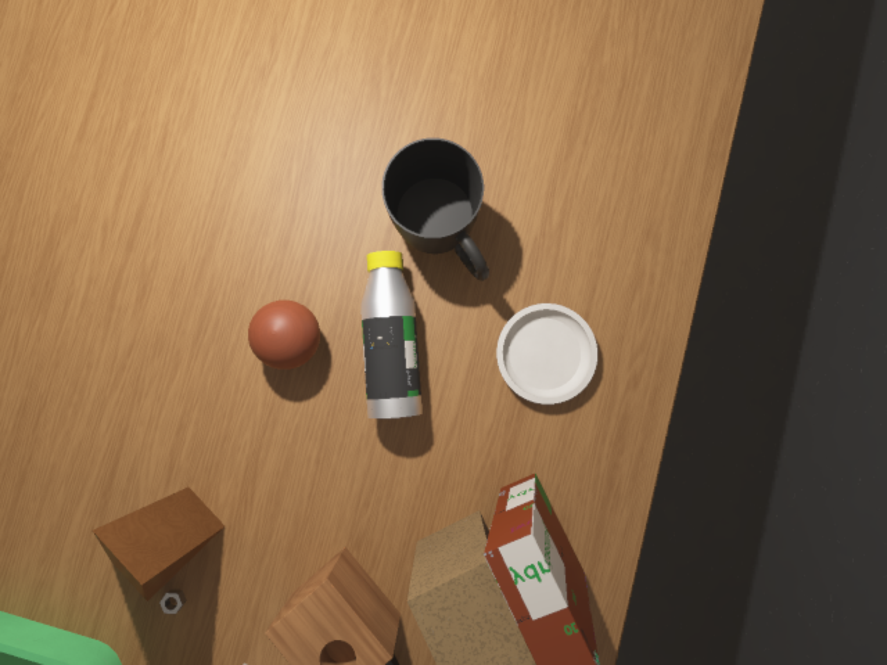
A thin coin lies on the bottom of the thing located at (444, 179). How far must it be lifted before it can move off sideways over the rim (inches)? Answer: Roughly 3 in
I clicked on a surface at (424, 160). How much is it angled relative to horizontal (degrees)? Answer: Roughly 87°
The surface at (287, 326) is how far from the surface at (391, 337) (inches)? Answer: Roughly 3 in
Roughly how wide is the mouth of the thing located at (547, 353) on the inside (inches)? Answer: Roughly 3 in
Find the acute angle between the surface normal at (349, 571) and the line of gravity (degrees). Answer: Roughly 90°
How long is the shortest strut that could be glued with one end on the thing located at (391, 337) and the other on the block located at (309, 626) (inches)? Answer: Roughly 4 in
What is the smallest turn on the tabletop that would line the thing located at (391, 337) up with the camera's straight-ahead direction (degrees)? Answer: Roughly 1°
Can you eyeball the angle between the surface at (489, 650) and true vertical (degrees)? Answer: Roughly 90°
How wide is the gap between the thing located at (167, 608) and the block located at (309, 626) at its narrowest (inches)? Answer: Roughly 3 in
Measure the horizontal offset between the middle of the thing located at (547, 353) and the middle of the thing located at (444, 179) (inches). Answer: Roughly 6 in
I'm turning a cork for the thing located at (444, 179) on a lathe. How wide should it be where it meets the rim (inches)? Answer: Roughly 3 in
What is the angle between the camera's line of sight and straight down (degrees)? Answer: Roughly 4°
